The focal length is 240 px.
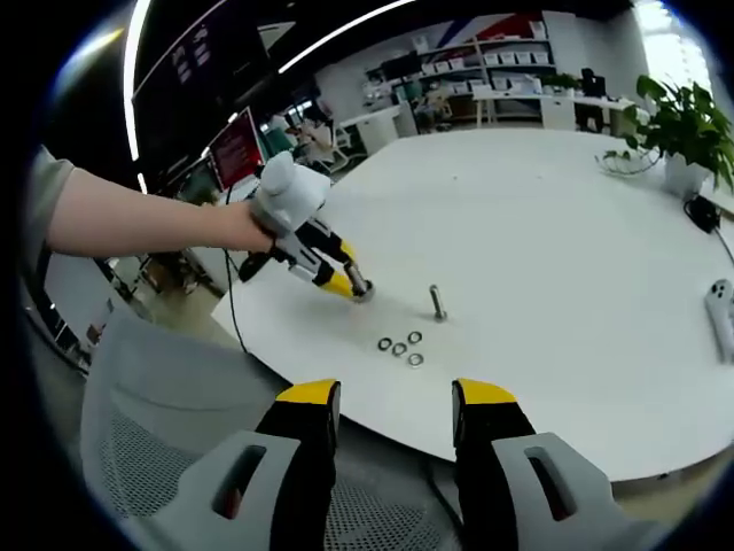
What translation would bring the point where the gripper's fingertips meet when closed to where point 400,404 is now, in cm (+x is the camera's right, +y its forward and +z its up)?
(0.5, 11.2, -8.7)

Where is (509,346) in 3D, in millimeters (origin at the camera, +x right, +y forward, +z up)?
(141, 244, -81)

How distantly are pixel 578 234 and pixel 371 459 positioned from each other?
1.478 ft

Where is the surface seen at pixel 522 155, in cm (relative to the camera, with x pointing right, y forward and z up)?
(42.3, 60.1, 37.1)

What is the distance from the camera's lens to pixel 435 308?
11.59 inches

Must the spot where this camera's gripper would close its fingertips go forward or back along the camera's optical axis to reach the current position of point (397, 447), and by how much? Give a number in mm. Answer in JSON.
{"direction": "forward", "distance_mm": 79}

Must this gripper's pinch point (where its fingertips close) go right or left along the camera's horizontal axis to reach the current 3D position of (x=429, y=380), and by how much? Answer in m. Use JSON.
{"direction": "right", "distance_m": 0.037}

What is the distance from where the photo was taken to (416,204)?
1.804 ft

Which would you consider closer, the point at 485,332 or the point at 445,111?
the point at 485,332

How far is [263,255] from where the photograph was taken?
0.612 meters

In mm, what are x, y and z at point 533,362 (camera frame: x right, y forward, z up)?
(162, 219, -96)

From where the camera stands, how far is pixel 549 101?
1.711m

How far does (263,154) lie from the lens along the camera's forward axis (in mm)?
639

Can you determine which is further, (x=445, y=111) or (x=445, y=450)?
(x=445, y=111)

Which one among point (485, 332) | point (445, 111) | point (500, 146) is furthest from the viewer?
point (445, 111)

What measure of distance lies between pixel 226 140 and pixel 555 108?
119.81 inches

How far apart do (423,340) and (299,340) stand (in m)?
0.197

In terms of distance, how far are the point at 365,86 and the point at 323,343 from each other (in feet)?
19.834

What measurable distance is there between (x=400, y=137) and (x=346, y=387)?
4.387 metres

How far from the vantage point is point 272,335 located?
15.25 inches

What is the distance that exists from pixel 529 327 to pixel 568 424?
0.420 ft

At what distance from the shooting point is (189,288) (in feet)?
9.635

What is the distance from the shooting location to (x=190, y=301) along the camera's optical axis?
255.8 centimetres

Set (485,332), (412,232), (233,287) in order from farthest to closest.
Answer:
(233,287)
(412,232)
(485,332)

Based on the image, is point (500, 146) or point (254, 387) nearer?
point (254, 387)

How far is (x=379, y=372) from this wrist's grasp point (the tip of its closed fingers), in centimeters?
16.5

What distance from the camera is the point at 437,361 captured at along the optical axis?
265 millimetres
